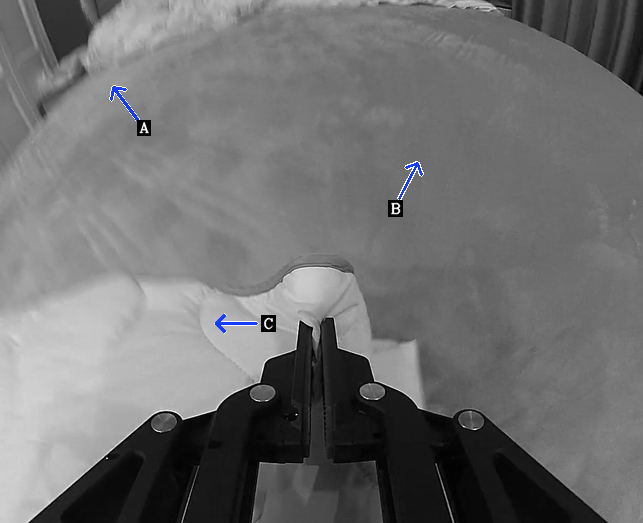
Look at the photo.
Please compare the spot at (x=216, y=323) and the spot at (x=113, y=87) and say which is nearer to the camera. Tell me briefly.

Should be the spot at (x=216, y=323).

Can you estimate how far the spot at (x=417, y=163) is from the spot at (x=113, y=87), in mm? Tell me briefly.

It comes to 800 mm.

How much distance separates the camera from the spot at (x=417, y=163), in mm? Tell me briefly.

263 mm from the camera.

